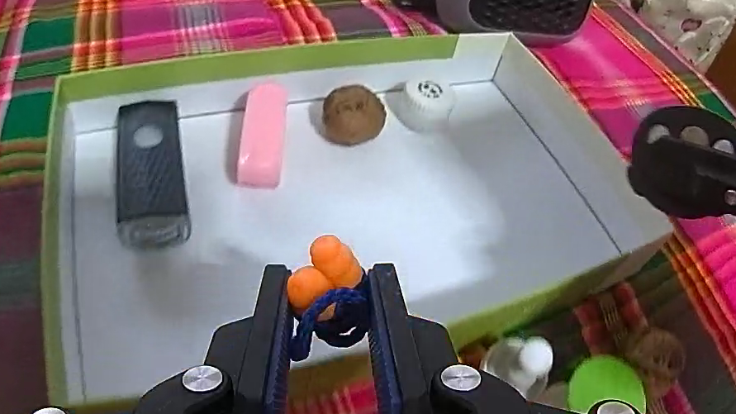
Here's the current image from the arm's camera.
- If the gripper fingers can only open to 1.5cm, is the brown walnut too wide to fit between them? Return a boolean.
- True
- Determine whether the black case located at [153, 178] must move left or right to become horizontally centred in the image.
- Right.
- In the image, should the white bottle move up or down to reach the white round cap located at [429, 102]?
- Up.
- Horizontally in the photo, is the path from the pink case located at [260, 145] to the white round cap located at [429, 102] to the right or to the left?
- Right.
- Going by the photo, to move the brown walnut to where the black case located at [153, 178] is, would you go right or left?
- Left.
